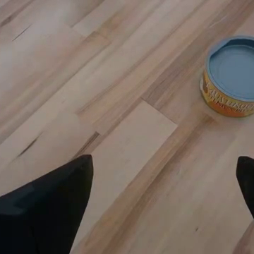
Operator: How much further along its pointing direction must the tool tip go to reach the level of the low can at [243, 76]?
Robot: 9.8 cm
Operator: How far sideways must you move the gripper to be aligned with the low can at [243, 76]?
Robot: 6.8 cm right
